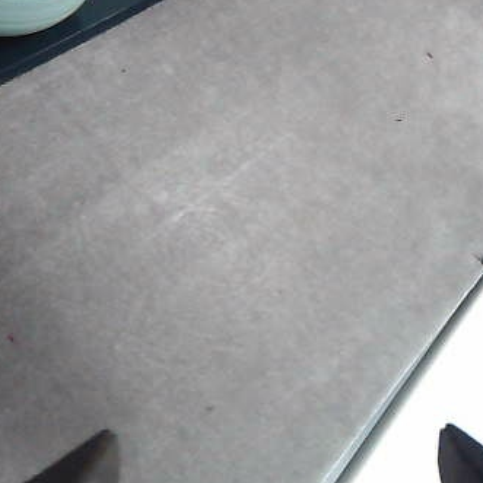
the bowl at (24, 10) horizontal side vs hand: left
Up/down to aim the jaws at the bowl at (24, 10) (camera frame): up
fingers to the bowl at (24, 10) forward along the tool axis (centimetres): 21
